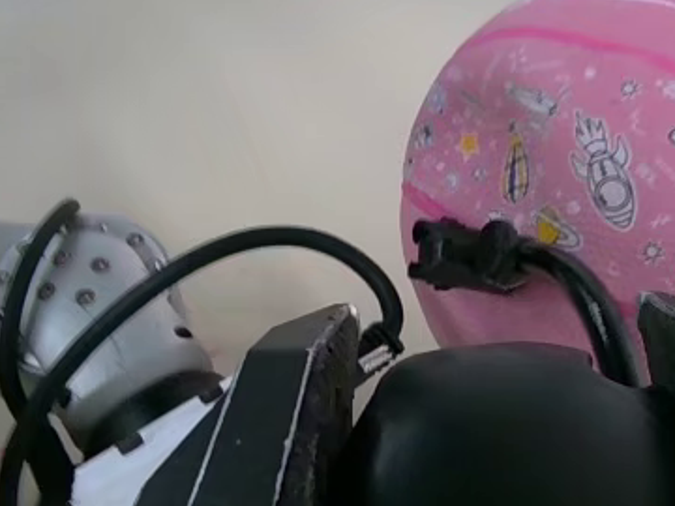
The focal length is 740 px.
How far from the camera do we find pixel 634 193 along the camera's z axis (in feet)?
0.638

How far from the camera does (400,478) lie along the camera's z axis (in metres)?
0.068

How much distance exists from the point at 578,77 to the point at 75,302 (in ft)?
0.551

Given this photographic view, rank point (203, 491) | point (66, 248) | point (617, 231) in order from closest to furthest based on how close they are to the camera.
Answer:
1. point (203, 491)
2. point (617, 231)
3. point (66, 248)

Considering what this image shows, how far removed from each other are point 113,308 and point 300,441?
0.154 metres

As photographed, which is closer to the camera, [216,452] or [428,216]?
[216,452]

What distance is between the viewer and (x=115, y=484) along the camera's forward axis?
19.5 cm

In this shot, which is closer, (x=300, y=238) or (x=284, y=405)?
(x=284, y=405)

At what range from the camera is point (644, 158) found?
0.193 metres

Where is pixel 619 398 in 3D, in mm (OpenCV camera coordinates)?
(30, 16, 75)

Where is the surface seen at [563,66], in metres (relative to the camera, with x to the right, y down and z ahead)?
(0.067, -0.055, 0.211)

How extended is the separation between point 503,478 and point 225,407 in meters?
0.027

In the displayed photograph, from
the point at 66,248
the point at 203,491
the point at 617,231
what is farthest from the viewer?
the point at 66,248

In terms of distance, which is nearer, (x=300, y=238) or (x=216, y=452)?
(x=216, y=452)

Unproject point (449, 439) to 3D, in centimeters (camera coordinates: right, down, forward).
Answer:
(1.1, 1.8, 7.0)

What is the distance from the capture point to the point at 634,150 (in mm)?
195

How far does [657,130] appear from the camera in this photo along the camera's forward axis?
193 millimetres

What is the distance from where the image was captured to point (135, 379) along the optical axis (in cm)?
21.8

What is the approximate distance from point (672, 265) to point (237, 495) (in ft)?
0.544

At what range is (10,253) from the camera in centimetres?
25.2

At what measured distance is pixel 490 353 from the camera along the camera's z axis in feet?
0.276

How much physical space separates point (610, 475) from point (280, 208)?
361 mm

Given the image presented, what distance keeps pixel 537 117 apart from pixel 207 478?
0.582 feet
